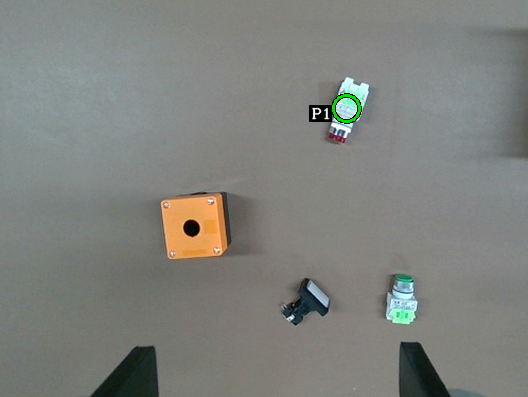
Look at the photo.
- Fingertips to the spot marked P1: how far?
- 416 mm
